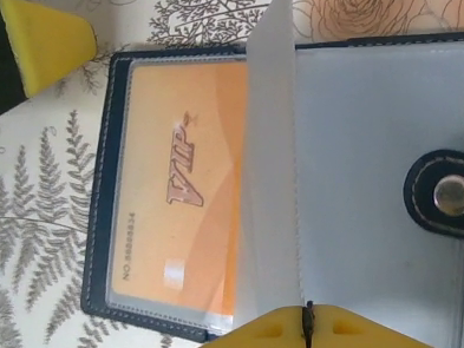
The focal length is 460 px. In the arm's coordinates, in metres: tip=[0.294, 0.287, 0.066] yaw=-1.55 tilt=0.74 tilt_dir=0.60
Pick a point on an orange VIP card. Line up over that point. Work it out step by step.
Orange VIP card: pixel (173, 184)
Where the gripper would land: (377, 297)
Error right in the picture ≈ -0.076 m
Error up in the picture ≈ 0.038 m
Picture right, in the arm's axes = (cos(yaw), sin(yaw)) = (cos(-1.55), sin(-1.55)) = (0.021, -1.000)
Picture up, in the arm's axes = (-sin(yaw), cos(yaw)) = (1.000, 0.021)
Move = error right × picture right + error up × picture up = -0.076 × (0.021, -1.000) + 0.038 × (1.000, 0.021) = (0.036, 0.077) m
New position = tip + move = (0.294, 0.287) + (0.036, 0.077) = (0.330, 0.364) m
Distance to move = √(0.036² + 0.077²) = 0.085 m
Lined up before the move (within 0.02 m)? 0.085 ≥ 0.02, so no
